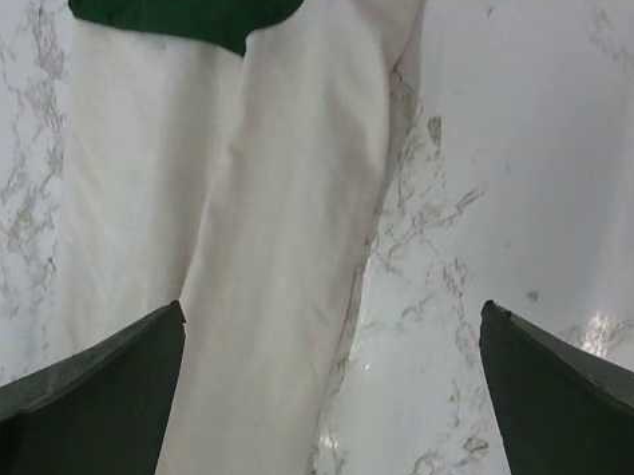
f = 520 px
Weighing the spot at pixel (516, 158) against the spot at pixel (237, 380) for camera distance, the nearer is the spot at pixel (516, 158).
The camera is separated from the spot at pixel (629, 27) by 23 cm.
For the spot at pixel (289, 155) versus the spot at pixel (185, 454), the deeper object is the spot at pixel (185, 454).
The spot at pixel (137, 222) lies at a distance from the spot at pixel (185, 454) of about 15 cm.
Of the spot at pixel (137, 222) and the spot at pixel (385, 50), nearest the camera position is the spot at pixel (385, 50).
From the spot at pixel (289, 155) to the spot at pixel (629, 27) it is 17 cm.
